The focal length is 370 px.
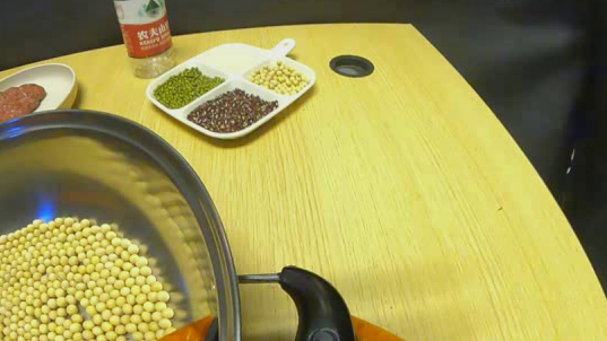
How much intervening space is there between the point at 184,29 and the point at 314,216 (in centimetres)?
42.6

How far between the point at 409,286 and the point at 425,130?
18.4 cm

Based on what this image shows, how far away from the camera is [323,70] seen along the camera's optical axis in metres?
0.425

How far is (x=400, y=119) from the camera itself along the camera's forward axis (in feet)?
1.166

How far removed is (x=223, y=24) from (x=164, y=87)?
0.203 meters

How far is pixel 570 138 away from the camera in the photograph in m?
0.592

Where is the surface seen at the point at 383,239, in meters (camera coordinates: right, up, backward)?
(0.058, -0.056, -0.253)

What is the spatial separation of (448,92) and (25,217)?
1.434ft

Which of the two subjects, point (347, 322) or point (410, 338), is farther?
point (410, 338)

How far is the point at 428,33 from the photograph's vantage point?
1.782 ft

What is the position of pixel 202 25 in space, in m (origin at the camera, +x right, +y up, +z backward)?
(-0.153, 0.259, -0.511)

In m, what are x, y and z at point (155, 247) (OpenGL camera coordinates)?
(-0.081, -0.049, -0.185)

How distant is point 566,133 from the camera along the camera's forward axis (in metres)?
0.589

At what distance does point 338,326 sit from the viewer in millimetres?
108

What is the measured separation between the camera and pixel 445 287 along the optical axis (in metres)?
0.222

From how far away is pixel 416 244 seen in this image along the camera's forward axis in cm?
24.9

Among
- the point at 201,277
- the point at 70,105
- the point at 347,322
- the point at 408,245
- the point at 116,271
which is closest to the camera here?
the point at 347,322

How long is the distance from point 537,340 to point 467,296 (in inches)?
2.71

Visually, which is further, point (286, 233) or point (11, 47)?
point (11, 47)

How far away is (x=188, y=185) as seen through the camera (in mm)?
145

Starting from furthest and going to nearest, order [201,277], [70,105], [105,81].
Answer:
[105,81] → [70,105] → [201,277]

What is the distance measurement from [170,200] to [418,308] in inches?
6.70

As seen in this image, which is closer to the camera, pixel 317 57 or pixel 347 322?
pixel 347 322
